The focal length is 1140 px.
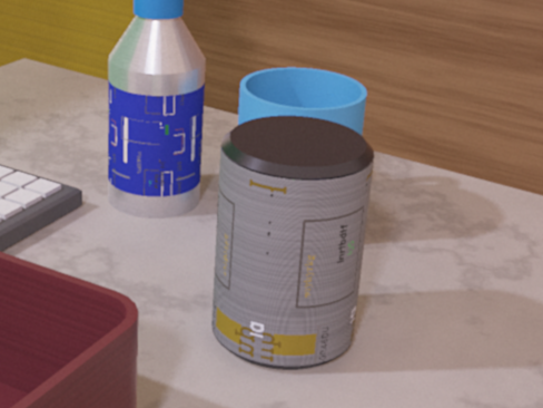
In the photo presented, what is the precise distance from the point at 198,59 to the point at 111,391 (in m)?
0.28

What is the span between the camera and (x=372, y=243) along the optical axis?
0.70 m

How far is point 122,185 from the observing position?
27.93 inches

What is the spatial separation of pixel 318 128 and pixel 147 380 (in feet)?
0.49

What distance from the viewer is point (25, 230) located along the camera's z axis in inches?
26.42

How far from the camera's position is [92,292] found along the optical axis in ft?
1.59

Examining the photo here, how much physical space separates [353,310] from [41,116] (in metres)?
0.38

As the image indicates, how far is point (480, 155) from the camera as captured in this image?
101.0 cm

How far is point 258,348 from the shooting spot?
0.56 meters

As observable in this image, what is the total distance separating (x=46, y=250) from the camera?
0.67 m

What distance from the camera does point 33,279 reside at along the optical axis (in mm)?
499

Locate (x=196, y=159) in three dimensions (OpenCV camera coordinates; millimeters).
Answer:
(-47, -28, 715)

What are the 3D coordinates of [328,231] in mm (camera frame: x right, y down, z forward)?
(27, 13, 535)
